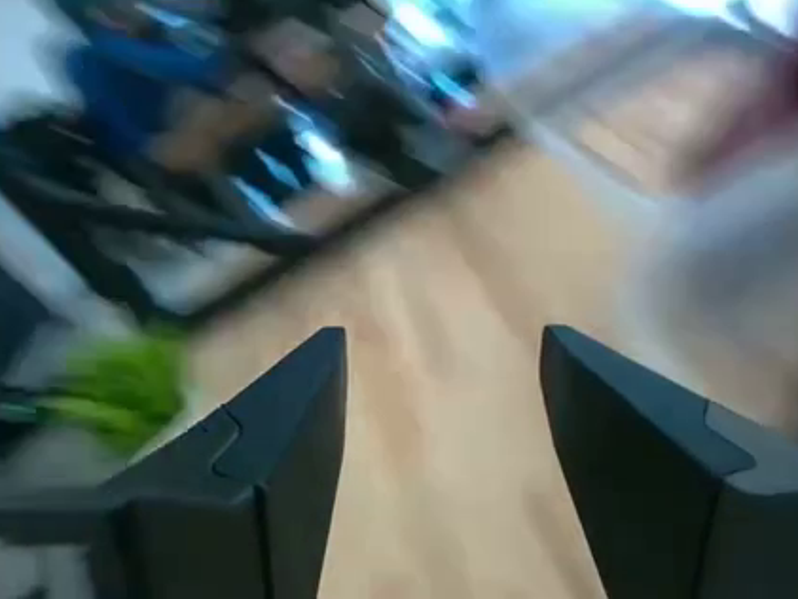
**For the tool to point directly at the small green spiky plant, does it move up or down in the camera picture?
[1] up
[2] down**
[2] down

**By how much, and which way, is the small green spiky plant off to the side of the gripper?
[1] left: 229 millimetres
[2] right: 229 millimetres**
[1] left: 229 millimetres

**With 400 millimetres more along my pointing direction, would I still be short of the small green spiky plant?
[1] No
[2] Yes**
[1] No

